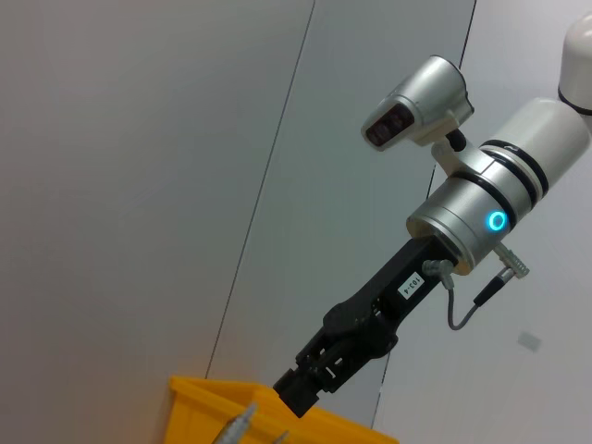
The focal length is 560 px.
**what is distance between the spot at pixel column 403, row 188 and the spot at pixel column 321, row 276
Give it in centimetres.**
22.5 centimetres

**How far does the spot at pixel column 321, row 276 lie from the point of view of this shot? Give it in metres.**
0.710 metres

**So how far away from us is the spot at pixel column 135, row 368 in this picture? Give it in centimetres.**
50.3 centimetres

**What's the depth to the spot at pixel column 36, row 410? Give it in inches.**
17.2 inches

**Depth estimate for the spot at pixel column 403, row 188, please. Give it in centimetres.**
84.7 centimetres

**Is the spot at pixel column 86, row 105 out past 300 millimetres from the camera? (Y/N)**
Y

